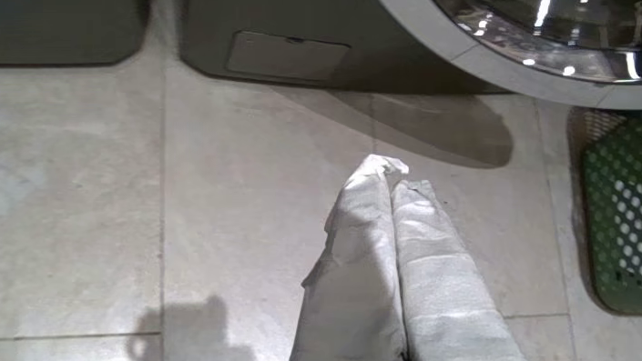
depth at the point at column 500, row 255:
99 cm
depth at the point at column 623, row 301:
95 cm
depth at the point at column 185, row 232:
85 cm
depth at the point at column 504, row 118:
108 cm
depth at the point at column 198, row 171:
89 cm
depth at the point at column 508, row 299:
96 cm
